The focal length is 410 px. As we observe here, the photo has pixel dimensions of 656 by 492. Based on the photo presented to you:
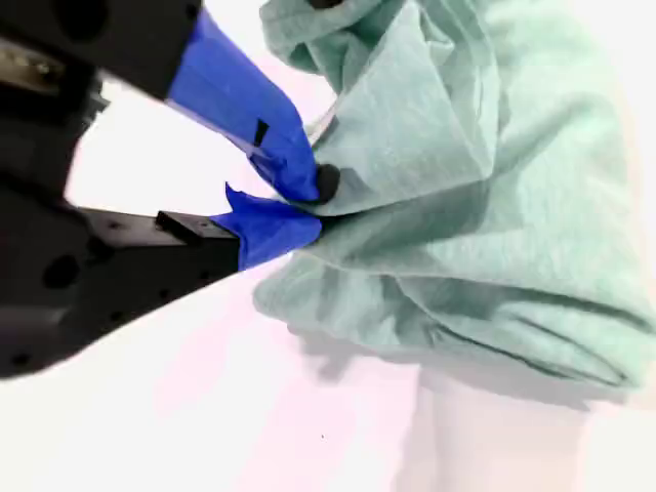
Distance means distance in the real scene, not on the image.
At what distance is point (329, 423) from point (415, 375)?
4.1 cm

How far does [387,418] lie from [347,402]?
1.8 cm

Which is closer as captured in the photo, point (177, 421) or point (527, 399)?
point (527, 399)

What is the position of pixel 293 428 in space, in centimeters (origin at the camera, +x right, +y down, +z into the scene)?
(-1.5, 7.1, 16.1)

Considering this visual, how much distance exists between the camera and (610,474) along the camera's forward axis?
3.67 inches

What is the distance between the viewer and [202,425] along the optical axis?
201 mm

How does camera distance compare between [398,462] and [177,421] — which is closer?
[398,462]

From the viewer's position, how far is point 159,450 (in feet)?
0.727

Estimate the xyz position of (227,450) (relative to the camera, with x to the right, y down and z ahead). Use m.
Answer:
(-0.048, 0.091, 0.184)

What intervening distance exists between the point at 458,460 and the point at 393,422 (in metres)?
0.024

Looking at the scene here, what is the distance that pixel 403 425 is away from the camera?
0.430 ft

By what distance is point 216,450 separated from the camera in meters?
0.189

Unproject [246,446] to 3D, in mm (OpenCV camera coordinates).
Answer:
(-37, 86, 177)

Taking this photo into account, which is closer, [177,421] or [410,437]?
[410,437]

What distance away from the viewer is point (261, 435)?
6.78 inches

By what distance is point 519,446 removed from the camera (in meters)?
0.107

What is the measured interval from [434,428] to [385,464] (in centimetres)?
2.1

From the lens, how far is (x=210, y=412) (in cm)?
20.0

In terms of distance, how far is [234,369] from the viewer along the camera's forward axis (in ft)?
0.643

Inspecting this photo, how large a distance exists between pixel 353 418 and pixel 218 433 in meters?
0.082
